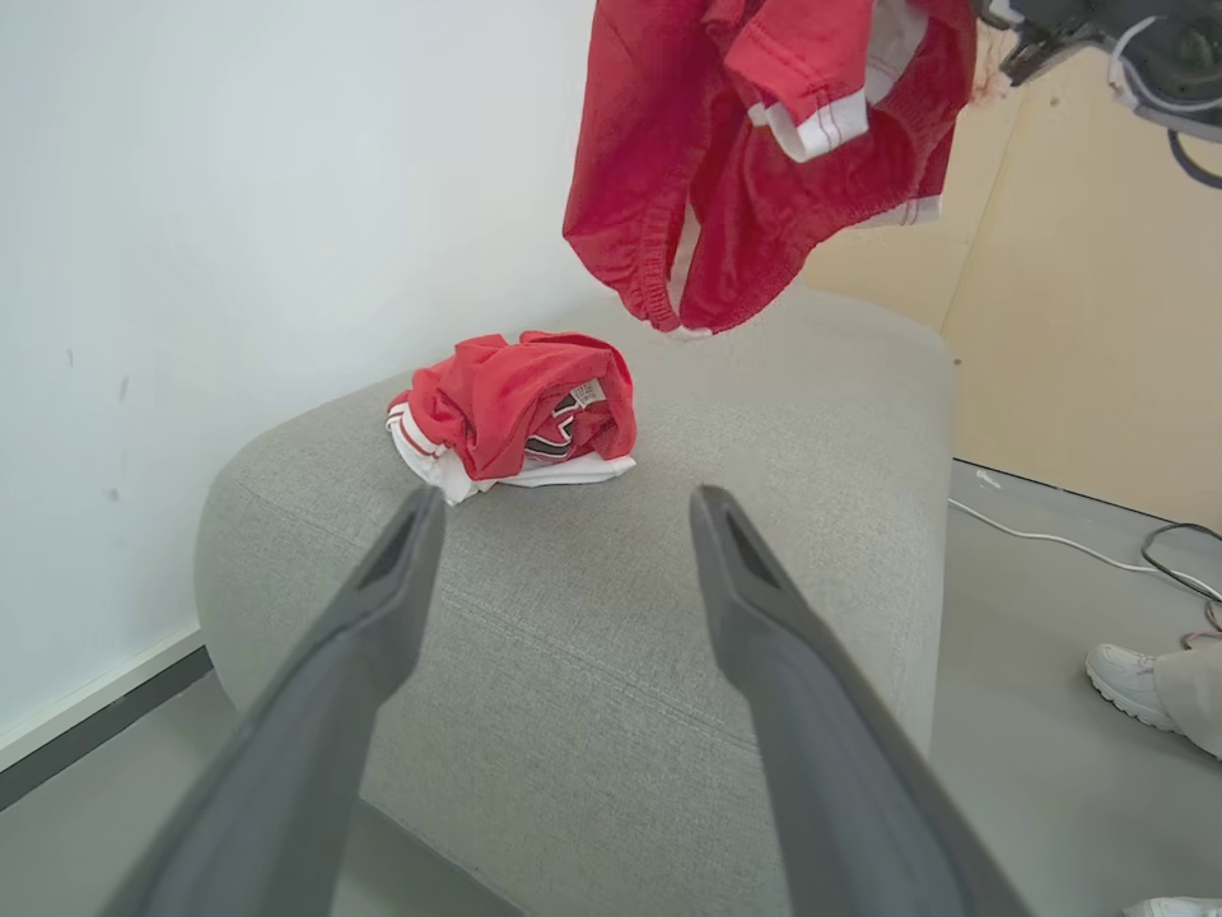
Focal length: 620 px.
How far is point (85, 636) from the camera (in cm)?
55.9
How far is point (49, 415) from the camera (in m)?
0.48
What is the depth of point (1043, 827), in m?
0.69
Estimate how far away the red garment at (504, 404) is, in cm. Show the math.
Real size ≈ 14.9 cm
Edge pixels: (414, 420), (631, 382)
Size in the image = √((631 − 414)² + (420 − 382)²) = 220 px
Distance from the camera = focal length × real size / size in the image = 620 × 14.9 / 220 = 42.0 cm
